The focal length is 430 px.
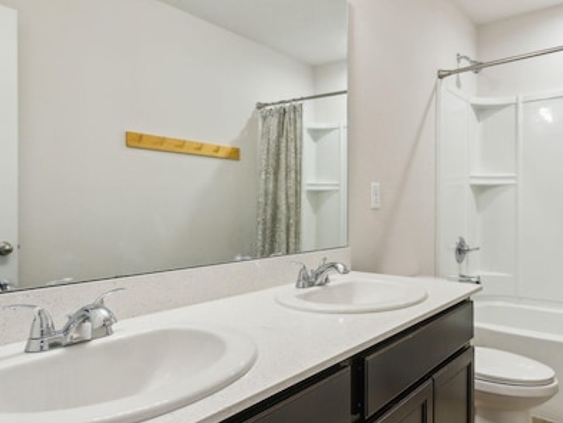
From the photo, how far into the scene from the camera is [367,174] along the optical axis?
1.92m

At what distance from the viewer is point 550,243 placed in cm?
271

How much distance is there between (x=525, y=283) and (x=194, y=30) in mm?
2652

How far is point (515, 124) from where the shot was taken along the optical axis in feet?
9.38

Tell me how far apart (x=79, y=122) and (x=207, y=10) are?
551 millimetres

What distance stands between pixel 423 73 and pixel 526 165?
3.59ft

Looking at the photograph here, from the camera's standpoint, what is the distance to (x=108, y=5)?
1113mm

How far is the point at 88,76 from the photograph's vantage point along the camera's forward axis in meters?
1.07

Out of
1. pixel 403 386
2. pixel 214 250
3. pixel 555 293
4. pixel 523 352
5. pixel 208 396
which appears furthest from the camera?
pixel 555 293

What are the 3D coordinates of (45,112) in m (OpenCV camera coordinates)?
(-0.52, -0.22, 1.00)

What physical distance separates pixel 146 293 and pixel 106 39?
0.64 m

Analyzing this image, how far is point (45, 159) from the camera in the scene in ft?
3.27

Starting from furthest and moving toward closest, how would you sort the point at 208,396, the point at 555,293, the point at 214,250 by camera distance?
the point at 555,293 > the point at 214,250 > the point at 208,396

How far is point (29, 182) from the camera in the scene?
0.97 m

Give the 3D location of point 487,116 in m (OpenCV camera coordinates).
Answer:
(1.50, -0.68, 2.99)

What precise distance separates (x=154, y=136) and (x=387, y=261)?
129 centimetres

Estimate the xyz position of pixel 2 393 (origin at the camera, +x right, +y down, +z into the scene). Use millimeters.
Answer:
(-462, 304, 760)

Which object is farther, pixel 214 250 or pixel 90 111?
pixel 214 250

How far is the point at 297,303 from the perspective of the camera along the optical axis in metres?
1.21

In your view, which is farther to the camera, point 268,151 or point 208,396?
point 268,151

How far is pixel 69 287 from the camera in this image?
1014 mm

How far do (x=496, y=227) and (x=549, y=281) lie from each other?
491 mm

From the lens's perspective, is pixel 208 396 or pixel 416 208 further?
pixel 416 208
